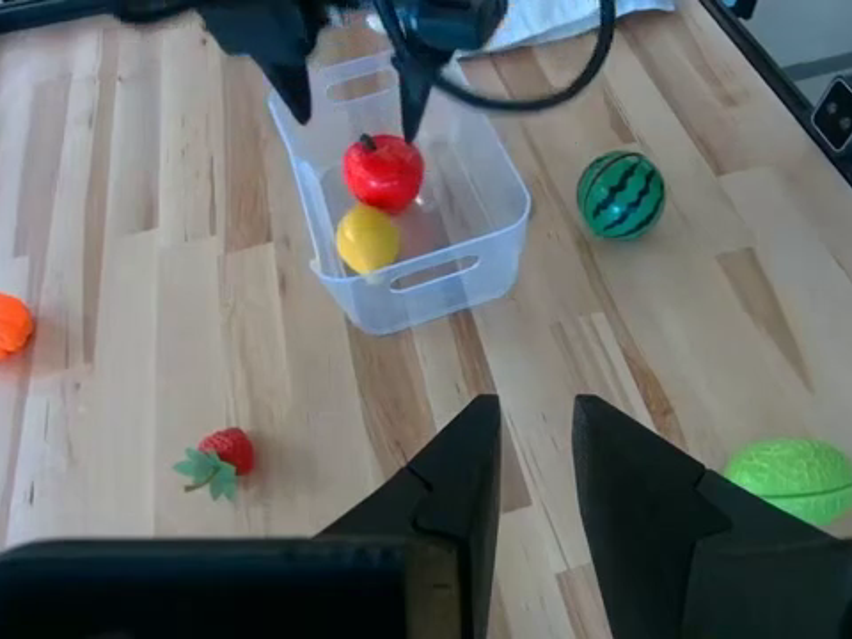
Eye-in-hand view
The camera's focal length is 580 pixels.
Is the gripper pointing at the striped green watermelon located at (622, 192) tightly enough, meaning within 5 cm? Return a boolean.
false

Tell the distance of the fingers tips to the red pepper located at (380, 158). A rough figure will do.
34 cm

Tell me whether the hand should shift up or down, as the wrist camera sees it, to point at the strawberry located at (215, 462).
down

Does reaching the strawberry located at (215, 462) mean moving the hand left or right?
left

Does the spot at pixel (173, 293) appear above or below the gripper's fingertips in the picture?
above

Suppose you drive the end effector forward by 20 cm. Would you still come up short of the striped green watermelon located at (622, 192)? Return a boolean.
true

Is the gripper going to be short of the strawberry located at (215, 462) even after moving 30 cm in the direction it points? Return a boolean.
false

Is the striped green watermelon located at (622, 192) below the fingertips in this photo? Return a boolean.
false

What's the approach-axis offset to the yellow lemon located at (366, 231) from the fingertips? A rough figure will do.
29 cm

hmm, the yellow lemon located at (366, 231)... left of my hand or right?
left

